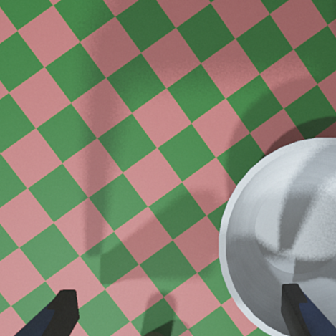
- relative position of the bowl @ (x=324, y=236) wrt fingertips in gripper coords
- 78 mm to the right; 19 mm up; 29 mm forward.
